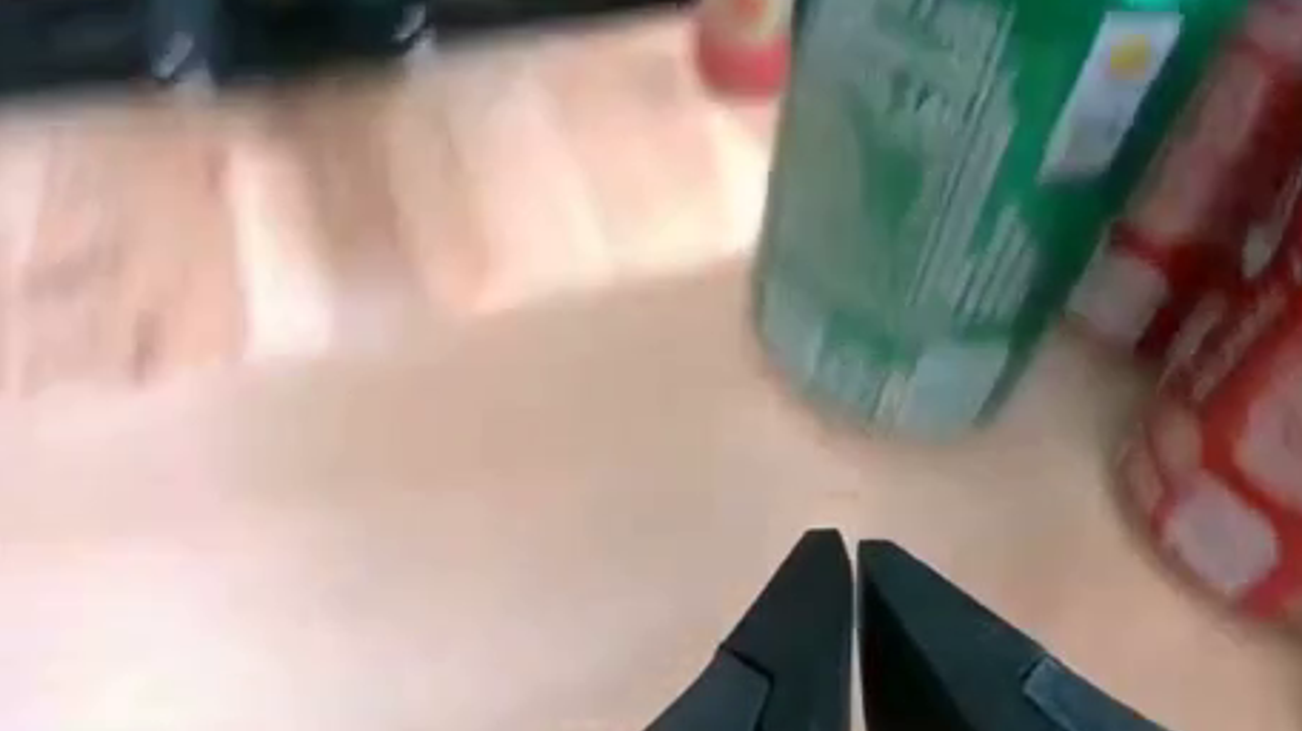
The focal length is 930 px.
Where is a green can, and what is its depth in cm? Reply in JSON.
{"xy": [1017, 21], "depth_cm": 11.5}
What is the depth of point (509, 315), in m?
0.209
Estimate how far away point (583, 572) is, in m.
0.177
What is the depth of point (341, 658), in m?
0.163
